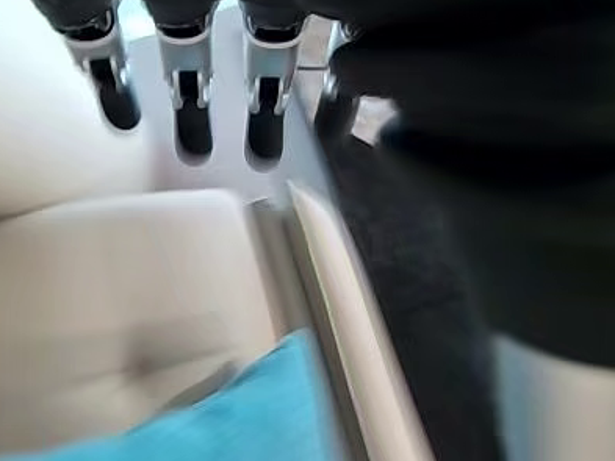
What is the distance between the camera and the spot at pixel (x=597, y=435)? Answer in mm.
~83 mm
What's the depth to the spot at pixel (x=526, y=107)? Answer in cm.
~6.0 cm
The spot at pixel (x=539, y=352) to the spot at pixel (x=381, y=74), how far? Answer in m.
~0.049 m
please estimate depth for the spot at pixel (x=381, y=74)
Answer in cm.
~6.8 cm
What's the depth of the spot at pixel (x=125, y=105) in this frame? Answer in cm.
~16.8 cm
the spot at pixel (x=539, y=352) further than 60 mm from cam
yes
